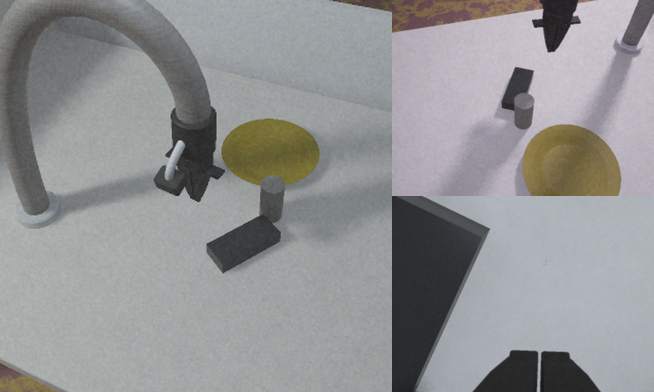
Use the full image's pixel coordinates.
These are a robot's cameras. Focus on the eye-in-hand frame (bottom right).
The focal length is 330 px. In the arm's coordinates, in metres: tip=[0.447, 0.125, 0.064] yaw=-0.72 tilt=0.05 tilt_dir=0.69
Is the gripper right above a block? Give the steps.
Block: at (403, 297)
Going straight down, the gripper lands at: (541, 263)
Gap right in the picture ≈ -0.080 m
Gap up in the picture ≈ -0.016 m
Picture right, in the arm's axes = (cos(yaw), sin(yaw)) = (cos(-0.72), sin(-0.72)) = (0.752, -0.659)
Picture up, in the arm's axes = (-sin(yaw), cos(yaw)) = (0.659, 0.752)
Move = gap right · picture right + gap up · picture up = -0.080 · (0.752, -0.659) + (-0.016) · (0.659, 0.752) = (-0.071, 0.041) m
New position = tip + move = (0.447, 0.125) + (-0.071, 0.041) = (0.376, 0.166) m
Length of the move = √((-0.071)² + 0.041²) = 0.082 m
Lined up (within 0.02 m)? 0.082 ≥ 0.02, so no
